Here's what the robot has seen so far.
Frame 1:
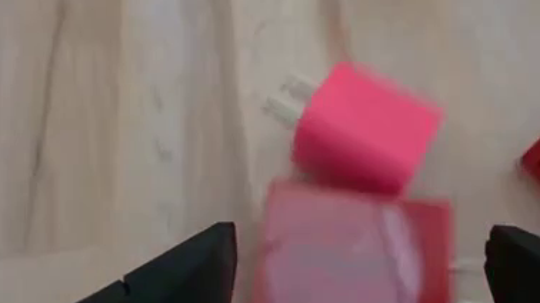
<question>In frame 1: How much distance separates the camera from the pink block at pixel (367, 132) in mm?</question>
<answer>131 mm</answer>
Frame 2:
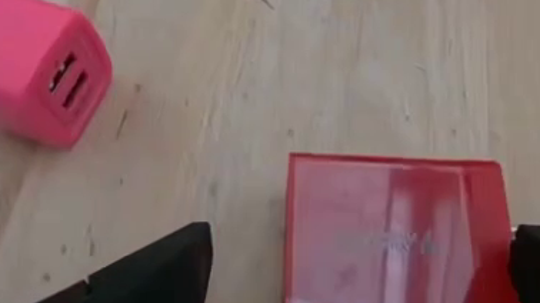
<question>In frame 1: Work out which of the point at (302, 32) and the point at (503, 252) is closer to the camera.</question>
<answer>the point at (503, 252)</answer>
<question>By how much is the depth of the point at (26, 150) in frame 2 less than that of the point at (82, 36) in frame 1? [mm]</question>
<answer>38 mm</answer>
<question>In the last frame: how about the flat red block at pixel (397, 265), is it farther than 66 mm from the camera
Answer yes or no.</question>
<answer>yes</answer>
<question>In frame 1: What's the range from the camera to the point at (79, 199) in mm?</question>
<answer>151 mm</answer>
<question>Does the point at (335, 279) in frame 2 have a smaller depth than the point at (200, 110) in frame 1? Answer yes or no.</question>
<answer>yes</answer>
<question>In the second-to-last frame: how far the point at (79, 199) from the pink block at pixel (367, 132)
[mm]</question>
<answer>92 mm</answer>
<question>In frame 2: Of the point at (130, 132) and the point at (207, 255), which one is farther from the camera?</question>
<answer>the point at (130, 132)</answer>
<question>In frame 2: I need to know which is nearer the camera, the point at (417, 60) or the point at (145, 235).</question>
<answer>the point at (145, 235)</answer>
